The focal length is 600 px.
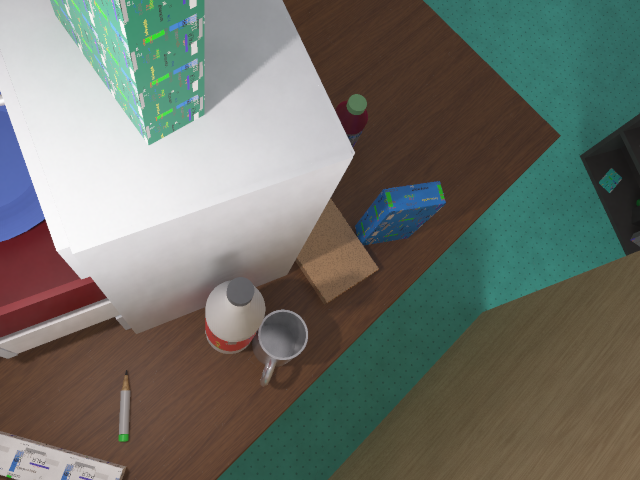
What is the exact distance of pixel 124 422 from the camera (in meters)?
0.864

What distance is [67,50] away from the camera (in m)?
0.524

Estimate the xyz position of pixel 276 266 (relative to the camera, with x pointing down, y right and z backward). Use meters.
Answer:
(0.039, -0.064, -0.879)

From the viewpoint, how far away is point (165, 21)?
37.8cm

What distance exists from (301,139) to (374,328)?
4.477 feet

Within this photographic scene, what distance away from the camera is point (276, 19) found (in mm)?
572

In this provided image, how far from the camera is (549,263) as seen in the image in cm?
201.8

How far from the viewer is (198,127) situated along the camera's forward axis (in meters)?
0.526

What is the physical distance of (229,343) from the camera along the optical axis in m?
0.805

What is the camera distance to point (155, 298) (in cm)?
74.3

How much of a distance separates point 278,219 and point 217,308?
0.531 ft

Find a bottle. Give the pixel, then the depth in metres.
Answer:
[233, 315], 0.716 metres

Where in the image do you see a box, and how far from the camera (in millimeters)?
(334,256), 985 millimeters

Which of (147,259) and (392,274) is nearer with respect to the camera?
(147,259)

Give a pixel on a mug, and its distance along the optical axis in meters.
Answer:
(279, 341), 0.947 meters

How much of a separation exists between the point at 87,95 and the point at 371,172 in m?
0.622

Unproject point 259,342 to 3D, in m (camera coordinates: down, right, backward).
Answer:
(0.142, -0.084, -0.833)

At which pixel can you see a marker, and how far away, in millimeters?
(124, 410), 868 millimeters

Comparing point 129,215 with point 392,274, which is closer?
point 129,215

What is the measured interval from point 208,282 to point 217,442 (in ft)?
0.878

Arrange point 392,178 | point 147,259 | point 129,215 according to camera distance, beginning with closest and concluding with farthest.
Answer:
point 129,215
point 147,259
point 392,178
